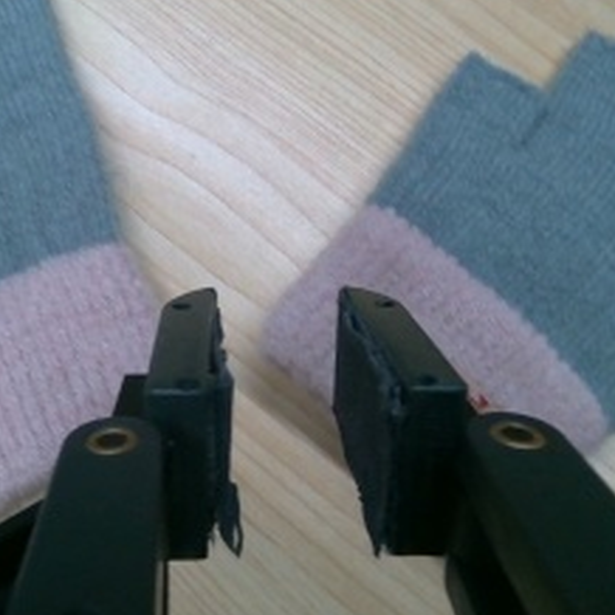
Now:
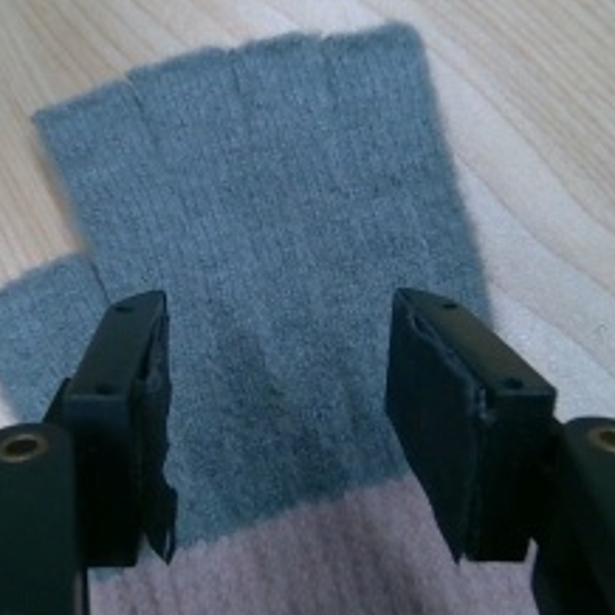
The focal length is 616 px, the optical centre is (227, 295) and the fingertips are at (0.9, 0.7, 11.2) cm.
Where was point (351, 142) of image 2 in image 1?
out of view
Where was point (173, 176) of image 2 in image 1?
out of view
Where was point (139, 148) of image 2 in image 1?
out of view
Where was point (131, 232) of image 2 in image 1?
out of view
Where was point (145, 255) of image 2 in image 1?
out of view
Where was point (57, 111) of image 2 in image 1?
out of view
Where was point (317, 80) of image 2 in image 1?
out of view
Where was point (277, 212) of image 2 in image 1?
out of view
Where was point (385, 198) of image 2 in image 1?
[21, 91]
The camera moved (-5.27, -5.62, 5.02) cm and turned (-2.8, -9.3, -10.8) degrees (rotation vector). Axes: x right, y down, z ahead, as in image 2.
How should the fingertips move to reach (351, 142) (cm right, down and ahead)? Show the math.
Same point in image 1: out of view, so can't triangulate
Depth by eye ≈ 14.1 cm
Right of the camera = (x - centre x) * depth / focal length = (351 - 227) * 14.1 / 616 = 2.8 cm
Down from the camera = (y - centre y) * depth / focal length = (142 - 295) * 14.1 / 616 = -3.5 cm
Offset = (right, down, depth) - fingertips = (2.8, -3.5, 14.1) - (0.9, 0.7, 11.2) = (1.9, -4.2, 2.9) cm
Between the fingers? no
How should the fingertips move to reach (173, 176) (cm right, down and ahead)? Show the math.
Same point in image 1: out of view, so can't triangulate
Depth by eye ≈ 14.0 cm
Right of the camera = (x - centre x) * depth / focal length = (173 - 227) * 14.0 / 616 = -1.2 cm
Down from the camera = (y - centre y) * depth / focal length = (176 - 295) * 14.0 / 616 = -2.7 cm
Offset = (right, down, depth) - fingertips = (-1.2, -2.7, 14.0) - (0.9, 0.7, 11.2) = (-2.1, -3.4, 2.8) cm
Between the fingers? no
